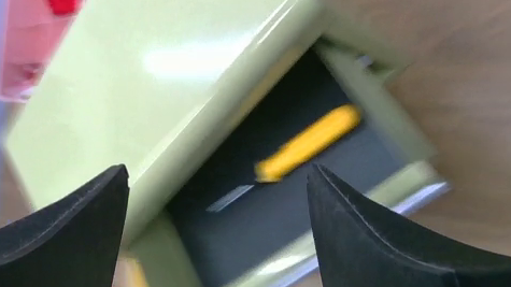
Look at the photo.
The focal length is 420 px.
State the lateral offset of the yellow-handled screwdriver with respect to the gripper tips.
(A) 3.2 inches left (B) 3.2 inches right
Answer: (B)
remaining gripper advance to the yellow-handled screwdriver?
(A) 4.1 inches (B) 2.5 inches
Answer: (A)
